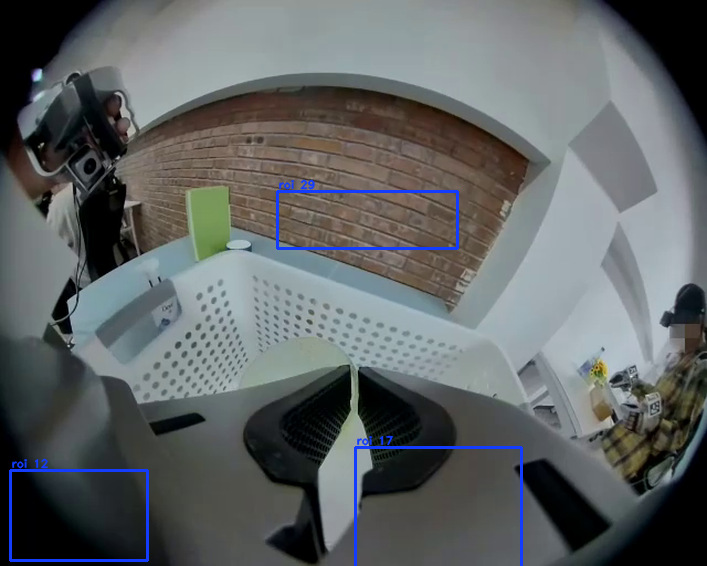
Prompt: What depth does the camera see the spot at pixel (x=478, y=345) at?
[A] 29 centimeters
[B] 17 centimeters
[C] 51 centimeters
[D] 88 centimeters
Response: B

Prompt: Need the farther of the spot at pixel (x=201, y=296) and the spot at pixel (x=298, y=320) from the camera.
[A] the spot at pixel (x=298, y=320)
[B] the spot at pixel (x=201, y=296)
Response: A

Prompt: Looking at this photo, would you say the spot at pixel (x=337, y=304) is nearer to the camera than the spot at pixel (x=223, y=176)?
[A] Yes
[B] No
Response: A

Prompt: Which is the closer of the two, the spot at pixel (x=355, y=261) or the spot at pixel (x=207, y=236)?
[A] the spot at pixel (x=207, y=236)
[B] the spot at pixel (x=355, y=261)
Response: A

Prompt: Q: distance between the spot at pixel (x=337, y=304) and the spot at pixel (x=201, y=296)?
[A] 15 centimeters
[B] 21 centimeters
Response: A

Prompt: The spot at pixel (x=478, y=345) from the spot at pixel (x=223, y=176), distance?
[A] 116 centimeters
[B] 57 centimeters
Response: A

